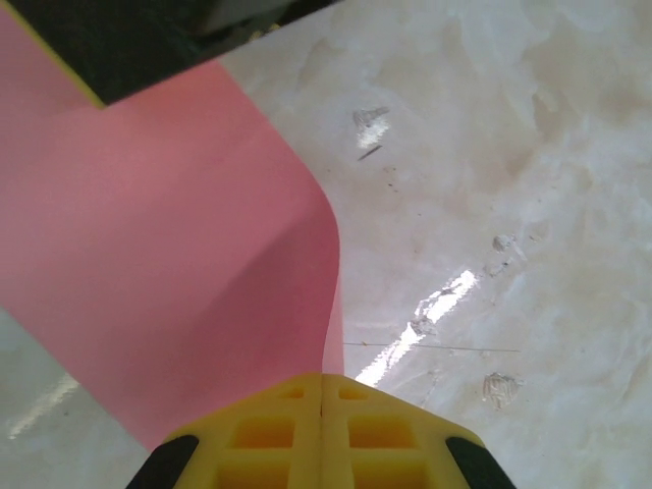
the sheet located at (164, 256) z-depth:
127 mm
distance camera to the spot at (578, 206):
165 mm
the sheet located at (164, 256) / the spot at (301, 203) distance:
48 mm
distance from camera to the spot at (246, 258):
133 mm
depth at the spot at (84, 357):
121 mm
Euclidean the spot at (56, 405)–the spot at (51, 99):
92 mm
